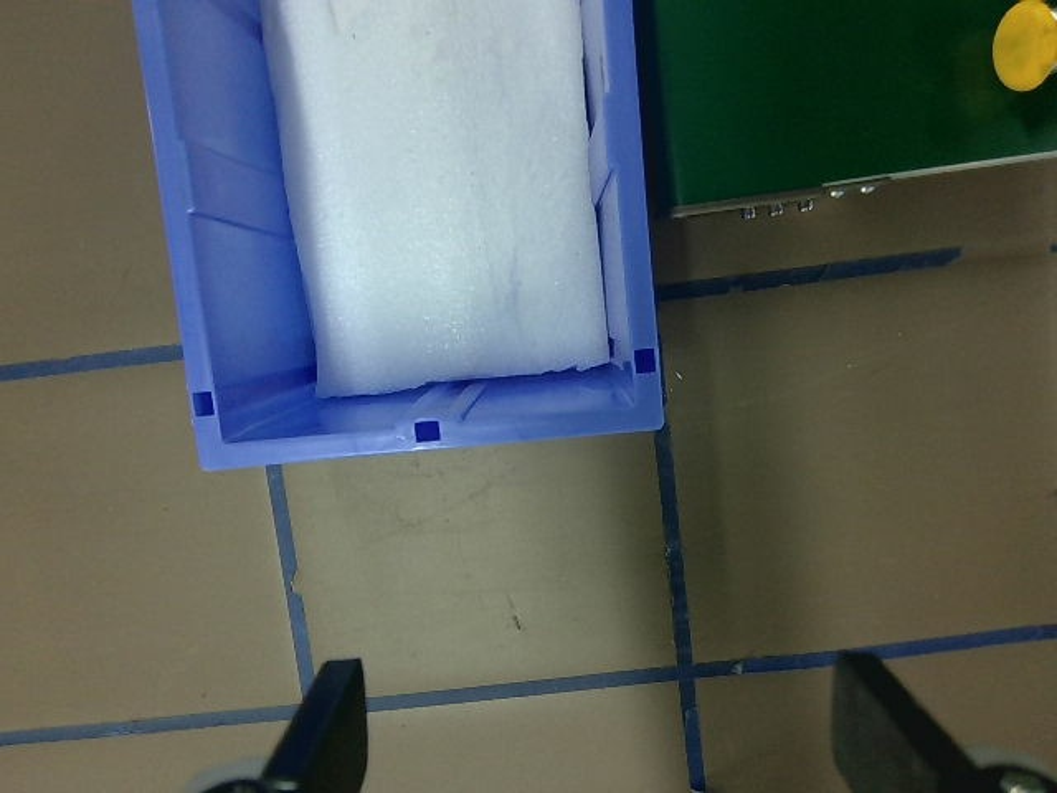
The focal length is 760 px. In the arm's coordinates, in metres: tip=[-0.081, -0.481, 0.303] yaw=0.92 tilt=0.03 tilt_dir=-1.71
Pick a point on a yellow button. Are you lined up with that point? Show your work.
Yellow button: at (1026, 37)
Where the gripper would land: (567, 432)
Offset right in the image: about 0.212 m
Offset up in the image: about 0.198 m
Image right, in the arm's axes = (cos(yaw), sin(yaw)) = (cos(0.92), sin(0.92)) = (0.606, 0.796)
Image up, in the arm's axes = (-sin(yaw), cos(yaw)) = (-0.796, 0.606)
Move = offset right * image right + offset up * image up = 0.212 * (0.606, 0.796) + 0.198 * (-0.796, 0.606) = (-0.029, 0.289) m
Target = tip + move = (-0.081, -0.481) + (-0.029, 0.289) = (-0.110, -0.192) m
Length of the move = sqrt((-0.029)^2 + 0.289^2) = 0.290 m
Lined up (within 0.02 m)? 0.290 >= 0.02, so no
